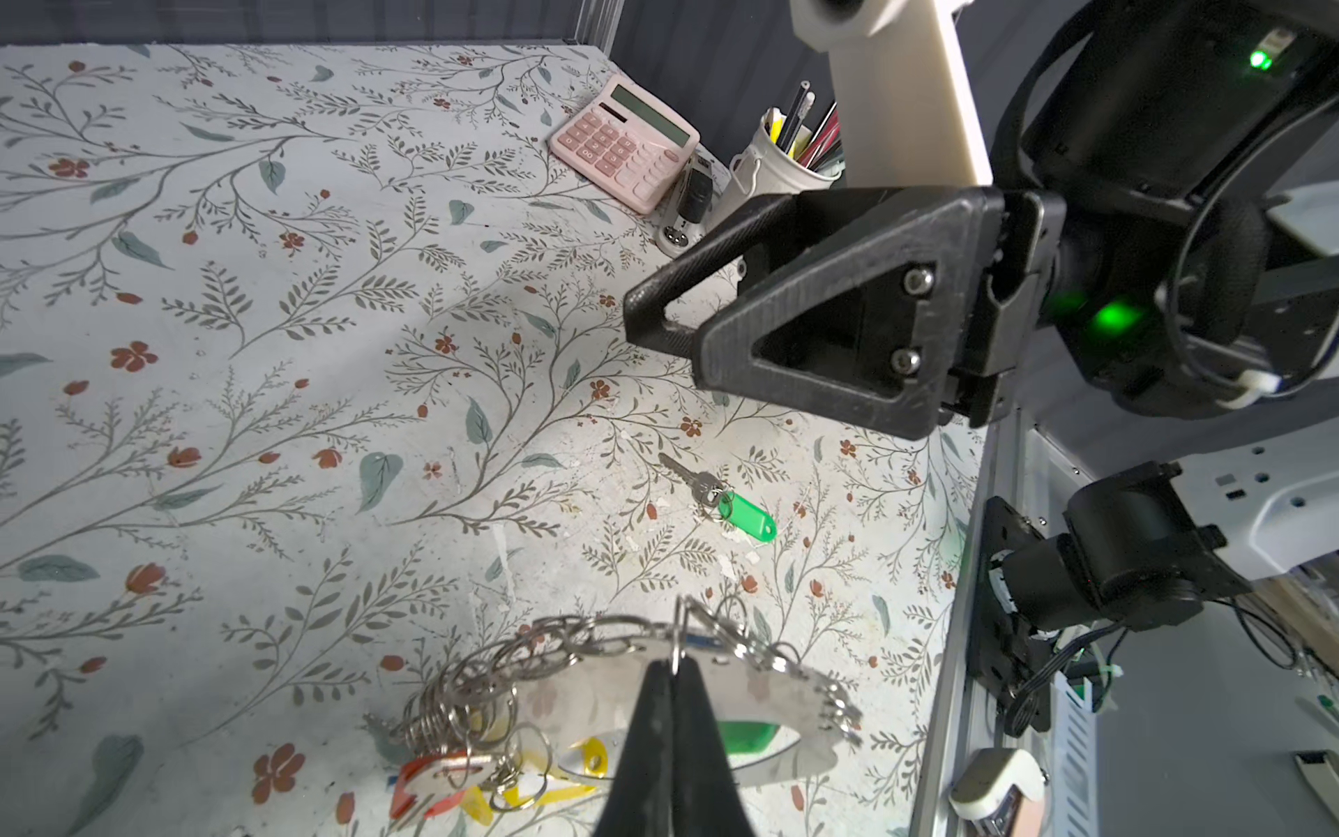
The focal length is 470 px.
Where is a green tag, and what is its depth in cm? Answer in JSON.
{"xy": [736, 510], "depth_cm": 34.1}
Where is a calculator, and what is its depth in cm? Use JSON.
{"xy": [625, 141], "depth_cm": 50.6}
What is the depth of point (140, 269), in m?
0.256
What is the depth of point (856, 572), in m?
0.363
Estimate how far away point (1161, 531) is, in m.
0.309
